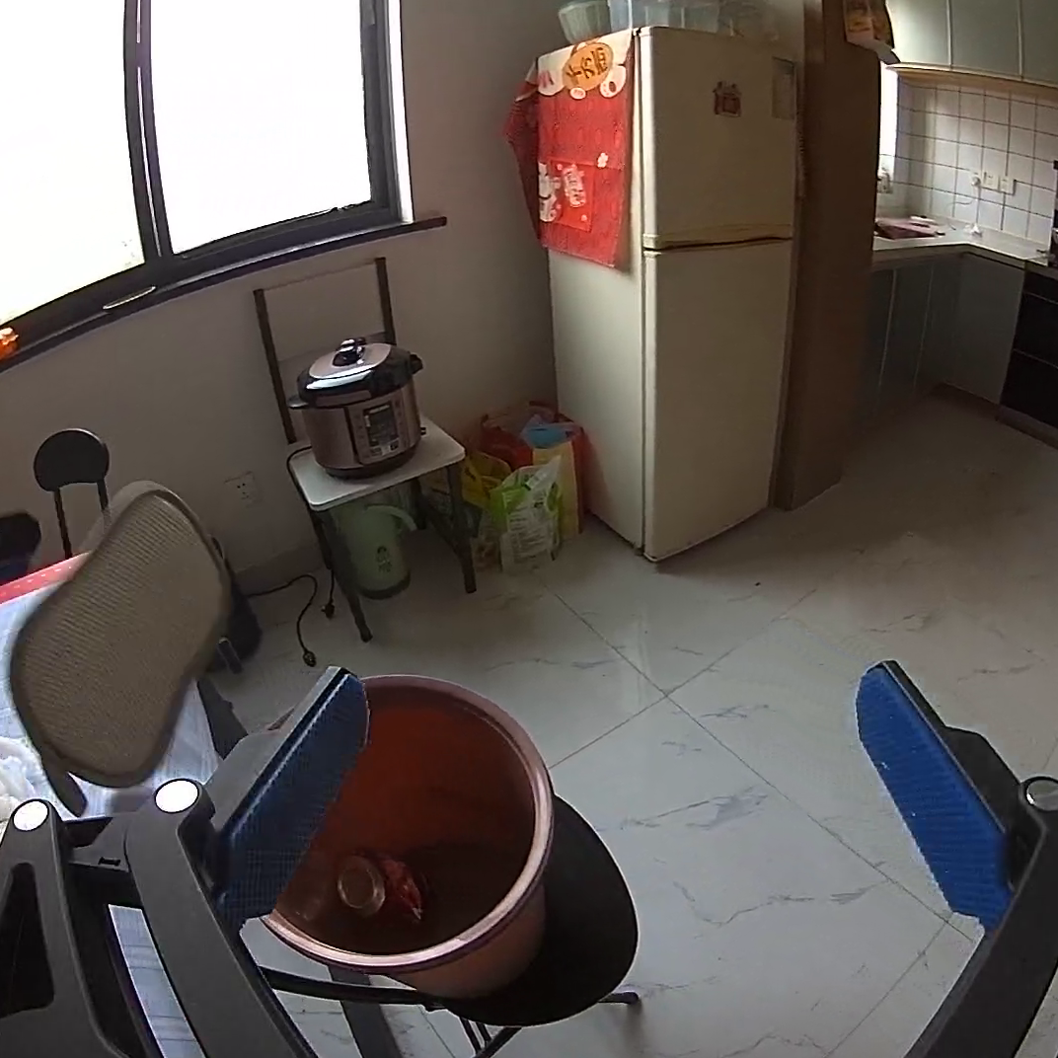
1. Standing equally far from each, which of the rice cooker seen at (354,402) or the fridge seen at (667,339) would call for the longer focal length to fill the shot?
the rice cooker
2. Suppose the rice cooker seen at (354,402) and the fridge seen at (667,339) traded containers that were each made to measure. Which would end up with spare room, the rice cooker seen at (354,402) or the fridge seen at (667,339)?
the rice cooker
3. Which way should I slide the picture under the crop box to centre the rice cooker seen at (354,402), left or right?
right
